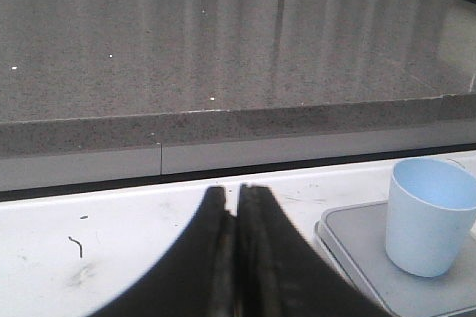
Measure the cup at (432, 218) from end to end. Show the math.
True span ≈ 10.2 cm
Endpoints: (421, 276), (443, 161)
Span in pixels = √((443 − 421)² + (276 − 161)²) = 117 px
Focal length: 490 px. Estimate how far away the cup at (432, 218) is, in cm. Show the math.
Depth = focal length × true span / span in pixels = 490 × 10.2 / 117 = 42.7 cm
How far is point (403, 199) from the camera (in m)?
0.399
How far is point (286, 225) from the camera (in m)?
0.099
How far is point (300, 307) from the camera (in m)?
0.069
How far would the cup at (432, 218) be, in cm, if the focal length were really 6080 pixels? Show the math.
Depth = focal length × true span / span in pixels = 6080 × 10.2 / 117 = 530.1 cm
